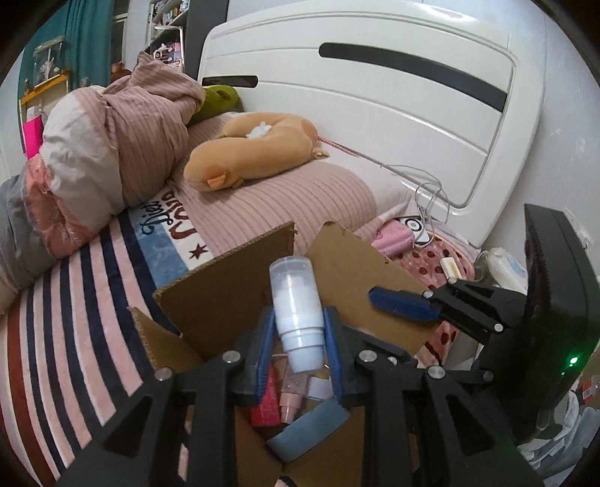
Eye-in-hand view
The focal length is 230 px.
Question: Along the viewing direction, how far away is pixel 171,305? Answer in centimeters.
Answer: 15.0 cm.

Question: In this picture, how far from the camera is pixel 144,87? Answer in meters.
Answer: 0.360 m.

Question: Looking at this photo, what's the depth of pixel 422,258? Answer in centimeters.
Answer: 42.1 cm.

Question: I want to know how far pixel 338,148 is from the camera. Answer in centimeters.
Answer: 59.5 cm.

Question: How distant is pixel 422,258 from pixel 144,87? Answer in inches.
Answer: 30.4 in.

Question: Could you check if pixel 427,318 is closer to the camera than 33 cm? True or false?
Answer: True.

